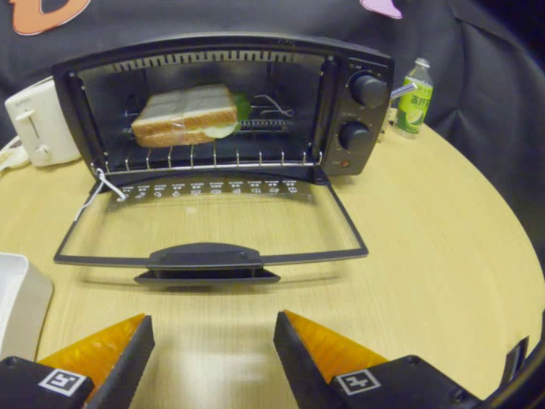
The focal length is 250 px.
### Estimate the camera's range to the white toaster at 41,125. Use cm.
Approximately 22.9 centimeters

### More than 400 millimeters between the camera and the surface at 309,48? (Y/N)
N

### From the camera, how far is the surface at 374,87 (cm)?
Approximately 19.9 centimeters

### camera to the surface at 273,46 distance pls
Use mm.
Approximately 178 millimeters

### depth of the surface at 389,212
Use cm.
Approximately 28.5 centimeters

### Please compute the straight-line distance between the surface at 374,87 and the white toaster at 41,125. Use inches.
Approximately 16.4 inches

